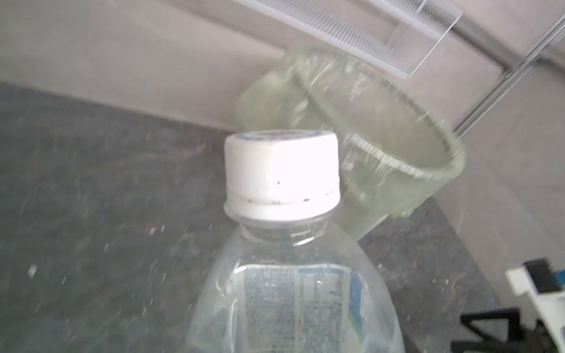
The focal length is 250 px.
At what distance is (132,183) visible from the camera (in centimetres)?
44.7

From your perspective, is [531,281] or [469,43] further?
[469,43]

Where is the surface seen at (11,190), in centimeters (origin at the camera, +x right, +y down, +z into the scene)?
(-36.6, 1.9, 37.5)

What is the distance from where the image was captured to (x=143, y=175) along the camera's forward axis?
0.464 m

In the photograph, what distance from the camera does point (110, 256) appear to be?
14.37 inches

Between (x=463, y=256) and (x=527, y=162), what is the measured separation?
0.998 feet

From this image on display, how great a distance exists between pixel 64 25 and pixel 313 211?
0.591m

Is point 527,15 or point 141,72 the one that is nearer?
point 141,72

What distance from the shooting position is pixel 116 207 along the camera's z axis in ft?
1.349

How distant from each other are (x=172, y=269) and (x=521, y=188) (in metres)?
0.887

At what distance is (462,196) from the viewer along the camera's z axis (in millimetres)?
797

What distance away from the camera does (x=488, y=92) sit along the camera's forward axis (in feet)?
2.405

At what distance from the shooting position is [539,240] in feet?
1.993

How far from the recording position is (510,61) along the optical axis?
0.651 meters

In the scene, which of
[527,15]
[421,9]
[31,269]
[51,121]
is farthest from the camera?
[527,15]

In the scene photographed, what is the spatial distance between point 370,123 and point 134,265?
1.443 feet

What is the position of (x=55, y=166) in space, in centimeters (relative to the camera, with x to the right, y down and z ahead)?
(-34.7, -1.4, 42.0)

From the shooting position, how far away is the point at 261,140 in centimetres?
7.8

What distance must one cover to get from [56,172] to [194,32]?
0.318m

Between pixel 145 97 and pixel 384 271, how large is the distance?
2.053ft

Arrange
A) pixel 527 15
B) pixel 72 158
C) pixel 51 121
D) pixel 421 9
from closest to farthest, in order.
1. pixel 72 158
2. pixel 51 121
3. pixel 421 9
4. pixel 527 15

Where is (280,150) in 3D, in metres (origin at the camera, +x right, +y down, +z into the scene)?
(0.000, -0.007, 0.074)

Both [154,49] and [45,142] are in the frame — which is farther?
[154,49]
